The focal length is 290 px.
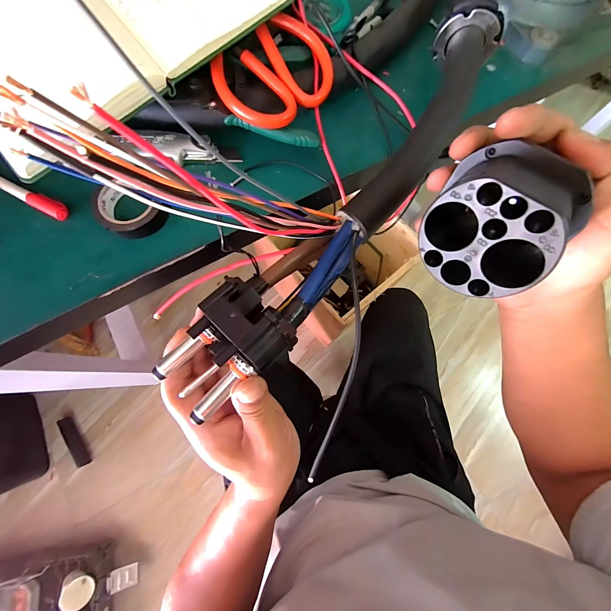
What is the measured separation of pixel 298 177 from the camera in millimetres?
306

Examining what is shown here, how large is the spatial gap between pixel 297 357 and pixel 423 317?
0.55 m

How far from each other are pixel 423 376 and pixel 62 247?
0.53m

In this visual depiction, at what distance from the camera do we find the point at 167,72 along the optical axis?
0.24m

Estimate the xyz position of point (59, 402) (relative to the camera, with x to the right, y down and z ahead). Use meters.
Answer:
(-0.852, 0.335, 1.005)

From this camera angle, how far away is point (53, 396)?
1.01 meters

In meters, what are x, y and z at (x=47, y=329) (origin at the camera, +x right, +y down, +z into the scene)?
(-0.239, 0.022, 0.269)

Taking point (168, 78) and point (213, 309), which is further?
point (168, 78)

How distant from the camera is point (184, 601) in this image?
0.834ft

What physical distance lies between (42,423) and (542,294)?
4.584 ft

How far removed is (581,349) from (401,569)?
0.710 ft

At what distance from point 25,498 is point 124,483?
0.925 feet

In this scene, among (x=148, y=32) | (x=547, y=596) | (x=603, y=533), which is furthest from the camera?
(x=148, y=32)

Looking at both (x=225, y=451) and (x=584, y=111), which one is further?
(x=584, y=111)

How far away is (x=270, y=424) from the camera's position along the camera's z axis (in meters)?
0.20

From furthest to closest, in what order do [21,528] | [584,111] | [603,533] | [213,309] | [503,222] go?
[584,111], [21,528], [603,533], [213,309], [503,222]

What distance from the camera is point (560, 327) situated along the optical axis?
21.0 cm

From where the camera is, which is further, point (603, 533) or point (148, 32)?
point (148, 32)

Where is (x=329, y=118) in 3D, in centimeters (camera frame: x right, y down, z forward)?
(2.7, -21.3, 33.0)

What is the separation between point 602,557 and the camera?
205 millimetres

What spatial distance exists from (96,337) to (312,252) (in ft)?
3.76

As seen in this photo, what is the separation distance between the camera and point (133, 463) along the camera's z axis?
1006mm

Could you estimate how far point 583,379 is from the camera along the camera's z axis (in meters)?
0.22
